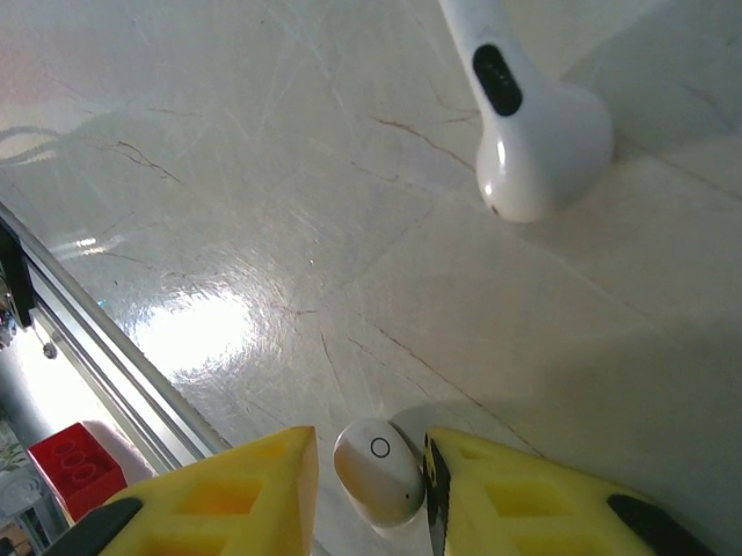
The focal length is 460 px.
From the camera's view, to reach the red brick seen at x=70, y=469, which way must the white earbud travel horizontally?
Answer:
Left
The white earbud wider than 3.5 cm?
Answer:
No
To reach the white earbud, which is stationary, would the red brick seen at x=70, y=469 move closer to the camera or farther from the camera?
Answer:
Closer
